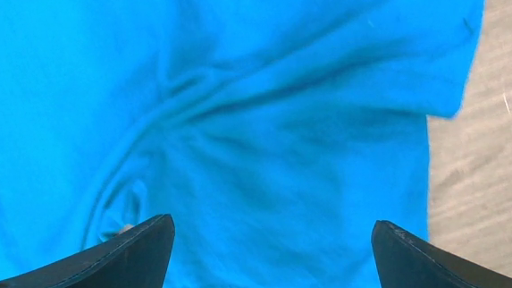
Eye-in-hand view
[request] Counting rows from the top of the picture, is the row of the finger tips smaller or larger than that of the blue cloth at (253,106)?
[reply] larger
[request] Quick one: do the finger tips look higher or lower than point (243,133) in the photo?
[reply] lower
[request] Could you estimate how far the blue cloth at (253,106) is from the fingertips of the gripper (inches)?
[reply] approx 2.9 in
